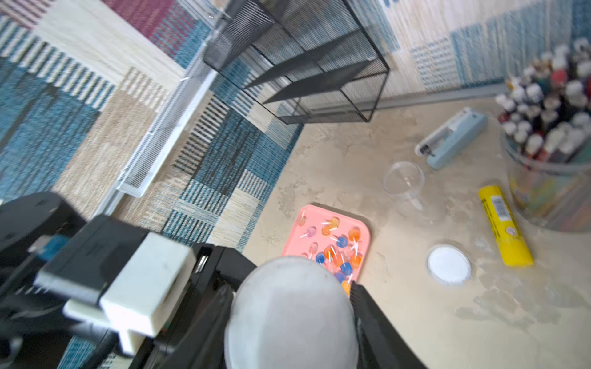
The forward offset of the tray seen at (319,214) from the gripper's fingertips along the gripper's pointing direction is 38 centimeters.
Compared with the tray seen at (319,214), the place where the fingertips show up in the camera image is lower.
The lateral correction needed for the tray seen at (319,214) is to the right.
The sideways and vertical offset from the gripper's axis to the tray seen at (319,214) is 7 centimeters right and 21 centimeters down.
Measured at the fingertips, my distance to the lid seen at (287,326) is 2 centimeters.
